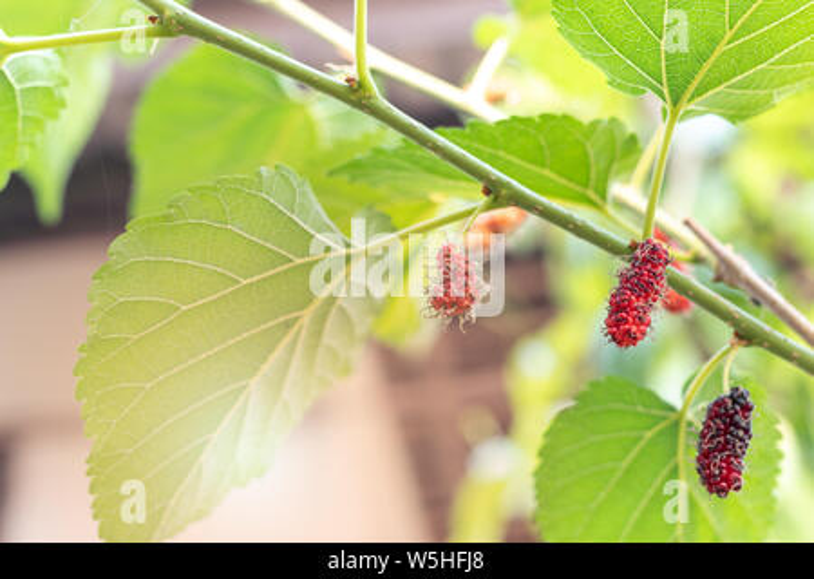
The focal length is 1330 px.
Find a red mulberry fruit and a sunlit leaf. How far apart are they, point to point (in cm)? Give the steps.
Red mulberry fruit: at (726, 442), depth ≈ 28.5 cm
Sunlit leaf: at (207, 346), depth ≈ 30.7 cm
Gap across the image ≈ 11.6 cm
Depth gap = 30.7 - 28.5 = 2.2 cm
Straight-line distance = √(gap across the image² + depth gap²) = √(11.6² + 2.2²) = 11.8 cm
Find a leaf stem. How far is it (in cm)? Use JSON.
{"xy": [659, 172], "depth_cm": 30.0}
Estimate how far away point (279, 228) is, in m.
0.303
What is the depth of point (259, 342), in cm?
31.8
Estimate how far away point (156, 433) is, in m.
0.308
